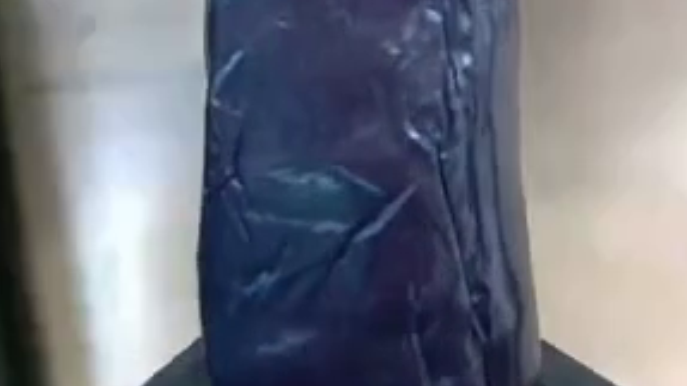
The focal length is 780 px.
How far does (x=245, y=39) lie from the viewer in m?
0.082

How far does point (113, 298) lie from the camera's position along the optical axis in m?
0.133

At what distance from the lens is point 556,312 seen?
12.6cm

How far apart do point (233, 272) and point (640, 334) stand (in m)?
0.075

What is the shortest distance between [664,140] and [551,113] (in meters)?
0.017

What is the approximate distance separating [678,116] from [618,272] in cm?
2.5

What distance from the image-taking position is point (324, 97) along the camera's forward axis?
79mm

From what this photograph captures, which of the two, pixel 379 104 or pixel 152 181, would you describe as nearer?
pixel 379 104

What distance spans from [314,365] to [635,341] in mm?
69

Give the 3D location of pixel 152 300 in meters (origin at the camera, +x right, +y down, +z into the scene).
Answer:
(-0.033, 0.019, 0.132)

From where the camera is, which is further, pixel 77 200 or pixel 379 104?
pixel 77 200

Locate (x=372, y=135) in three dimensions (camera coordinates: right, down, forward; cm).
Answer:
(0.3, -0.6, 7.8)

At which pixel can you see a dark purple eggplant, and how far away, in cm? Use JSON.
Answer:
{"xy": [365, 233], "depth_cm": 7.7}

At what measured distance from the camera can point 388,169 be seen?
0.078 meters

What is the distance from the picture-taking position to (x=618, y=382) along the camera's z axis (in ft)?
0.413

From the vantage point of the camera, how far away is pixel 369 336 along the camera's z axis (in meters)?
0.076

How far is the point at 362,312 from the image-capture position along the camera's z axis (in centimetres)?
7.6
